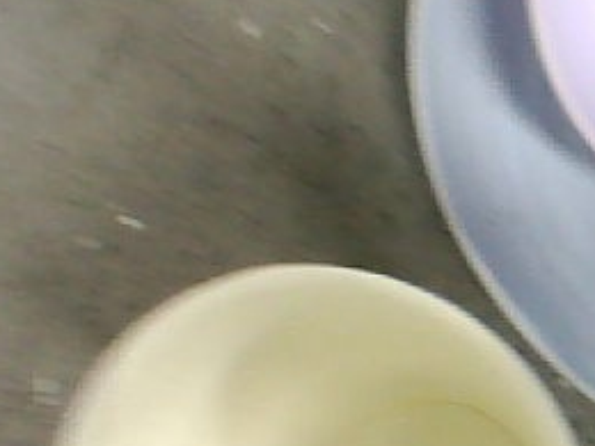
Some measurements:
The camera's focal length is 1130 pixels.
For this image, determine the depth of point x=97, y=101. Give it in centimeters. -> 34.6 cm
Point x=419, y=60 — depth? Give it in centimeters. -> 28.6 cm
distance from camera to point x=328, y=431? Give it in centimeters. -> 23.7 cm
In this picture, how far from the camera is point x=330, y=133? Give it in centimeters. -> 32.1 cm
